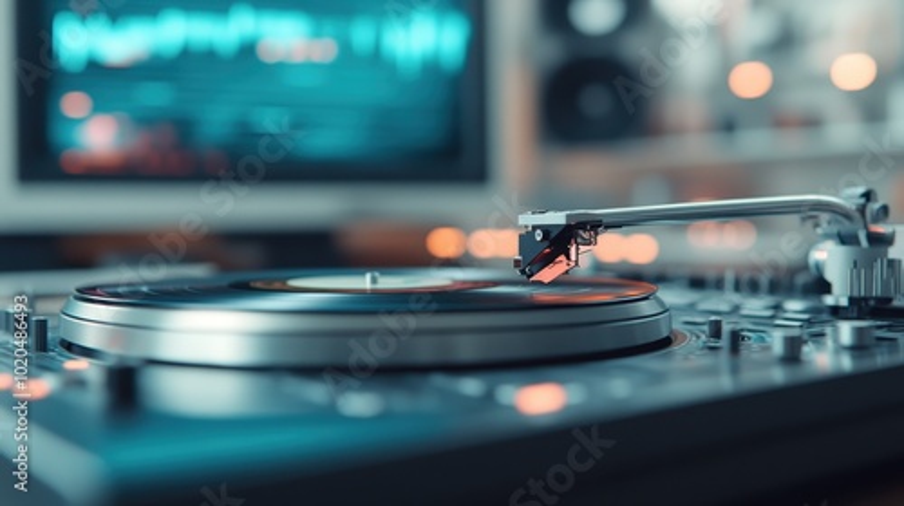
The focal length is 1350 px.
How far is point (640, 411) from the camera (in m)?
0.560
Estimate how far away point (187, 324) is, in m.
0.641
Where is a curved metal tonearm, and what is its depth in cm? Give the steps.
Pixel: (830, 214)
Edges: (527, 232), (892, 243)
Size in the image = sqrt((892 - 527)**2 + (243 - 232)**2) = 365 px
Actual size ~ 21.0 cm
Distance from the camera = focal length * actual size / size in the image = 1350 * 21.0 / 365 = 77.7 cm
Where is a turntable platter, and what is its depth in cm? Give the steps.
Pixel: (364, 318)
Edges: (60, 324), (668, 313)
Size in the image = sqrt((668 - 60)**2 + (324 - 313)**2) = 608 px
Actual size ~ 29.1 cm
Distance from the camera = focal length * actual size / size in the image = 1350 * 29.1 / 608 = 64.6 cm
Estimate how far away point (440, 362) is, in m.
0.619
